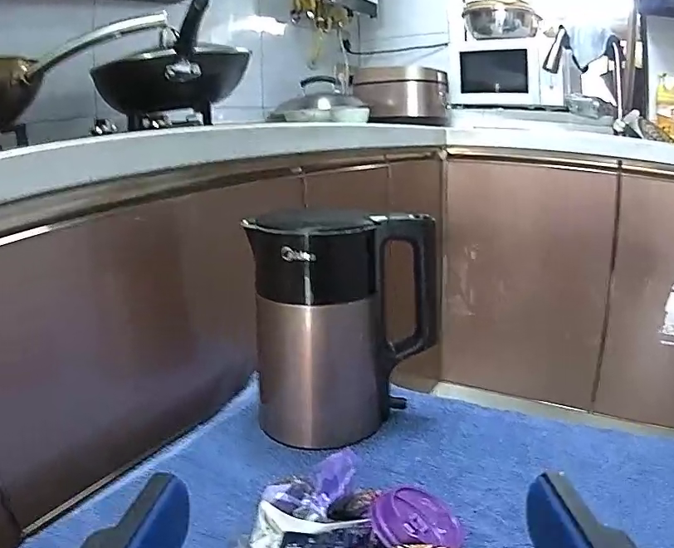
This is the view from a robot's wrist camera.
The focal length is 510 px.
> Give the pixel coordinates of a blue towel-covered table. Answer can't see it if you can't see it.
573,461
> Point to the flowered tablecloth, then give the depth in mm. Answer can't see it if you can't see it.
can't see it
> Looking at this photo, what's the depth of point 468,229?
about 1306 millimeters
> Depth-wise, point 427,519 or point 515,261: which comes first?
point 427,519
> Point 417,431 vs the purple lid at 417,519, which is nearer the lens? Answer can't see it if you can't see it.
the purple lid at 417,519
